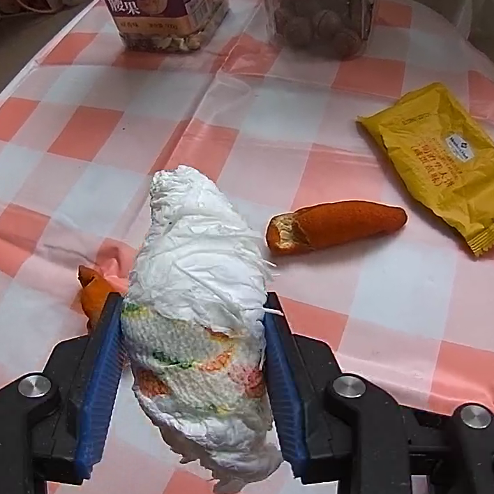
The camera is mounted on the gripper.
Q: Suppose the yellow wrapper stays put and the tissue wad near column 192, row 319 gets nudged away from it. Seen from the camera, does the tissue wad slide left or right? Return JSON.
A: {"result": "left"}
Q: Would the NumPy slice img[:, img.shape[1] // 2:] include the yellow wrapper? Return JSON.
A: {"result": "yes"}
Q: To get the yellow wrapper sharp after focusing on the tissue wad, would the focus have to move farther out? Return JSON.
A: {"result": "yes"}
Q: If you swept your eyes up from the bottom edge of the picture, which of the yellow wrapper or the tissue wad would you come to first? Return JSON.
A: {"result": "the tissue wad"}
